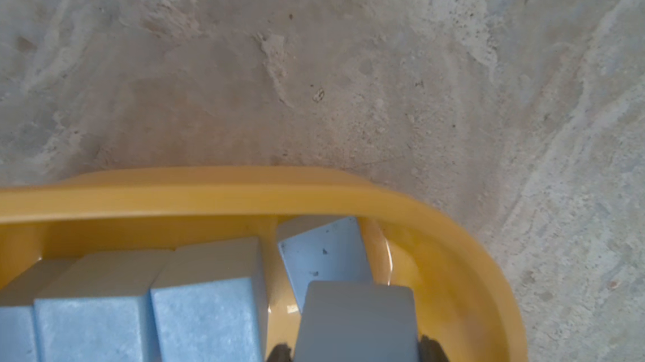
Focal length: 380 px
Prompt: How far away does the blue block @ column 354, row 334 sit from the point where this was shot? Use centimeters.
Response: 8.7 centimeters.

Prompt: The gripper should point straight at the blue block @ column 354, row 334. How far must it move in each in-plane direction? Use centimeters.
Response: 0.0 centimeters left, 1.2 centimeters up.

